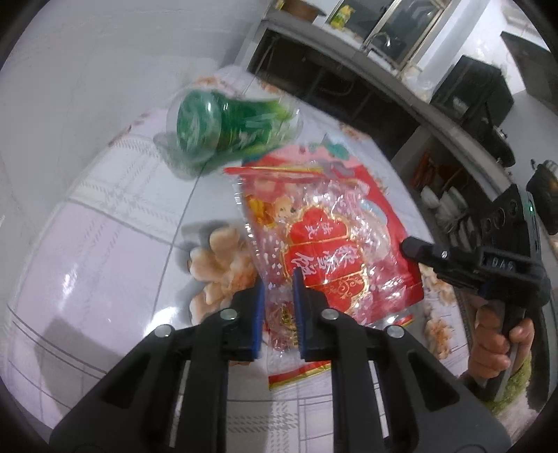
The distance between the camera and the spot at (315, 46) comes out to 76.4 centimeters.
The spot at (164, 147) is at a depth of 18.0 centimeters.
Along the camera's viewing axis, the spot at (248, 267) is 15.8 centimeters out.
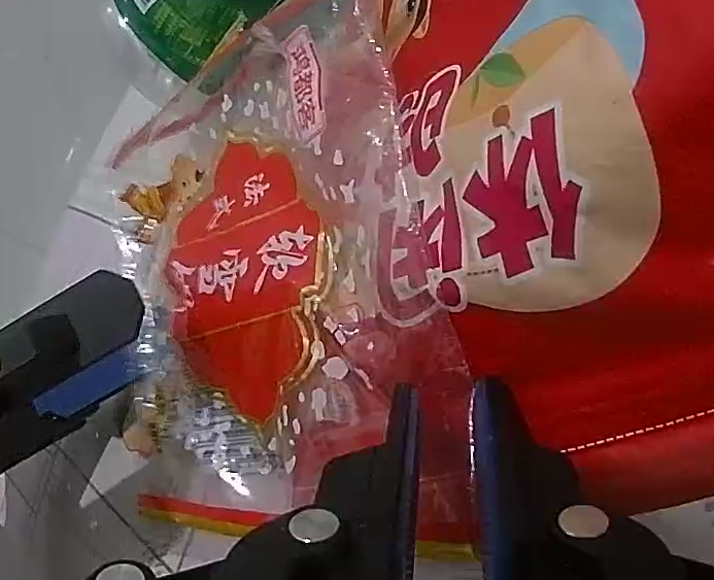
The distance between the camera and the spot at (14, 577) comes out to 24.5 centimeters.
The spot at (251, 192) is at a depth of 14.8 centimeters.
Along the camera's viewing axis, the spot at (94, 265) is 26.1 centimeters out.
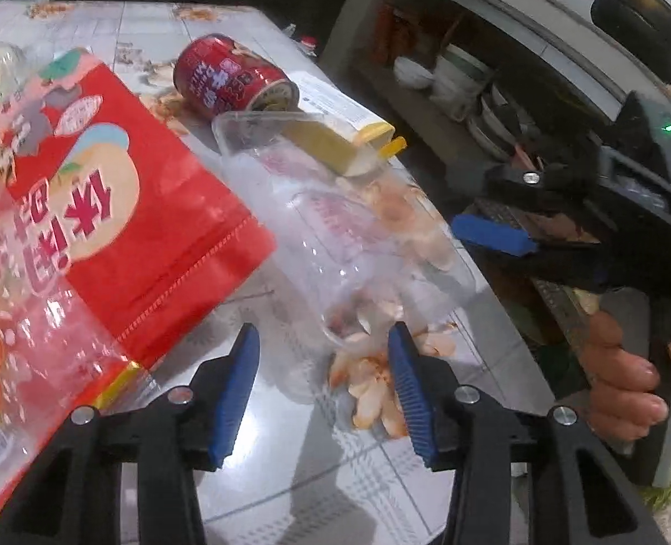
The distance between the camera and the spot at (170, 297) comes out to 11.2 centimeters.
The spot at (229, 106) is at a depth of 20.3 centimeters.
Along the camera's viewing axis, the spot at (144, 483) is 4.9 centimeters out.
